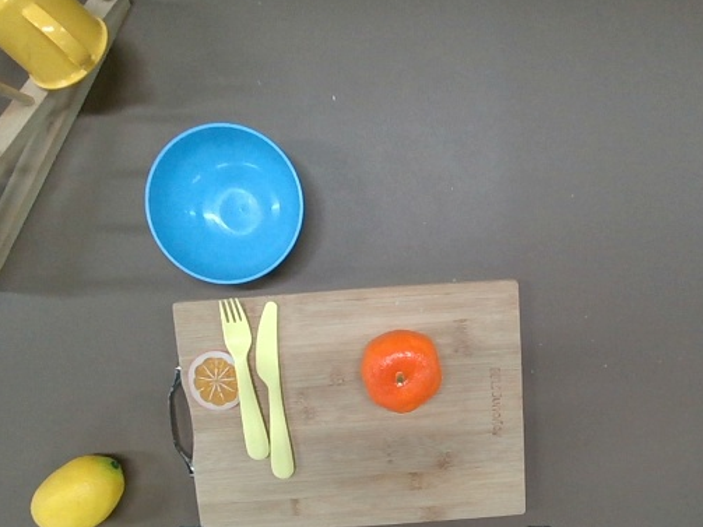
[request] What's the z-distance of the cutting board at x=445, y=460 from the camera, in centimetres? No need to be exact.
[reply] About 54 cm.
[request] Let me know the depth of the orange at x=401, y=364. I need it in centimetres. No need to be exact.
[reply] About 47 cm.
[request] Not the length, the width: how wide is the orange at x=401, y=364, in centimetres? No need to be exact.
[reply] About 7 cm.
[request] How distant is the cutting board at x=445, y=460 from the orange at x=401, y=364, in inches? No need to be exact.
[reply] About 5 in.
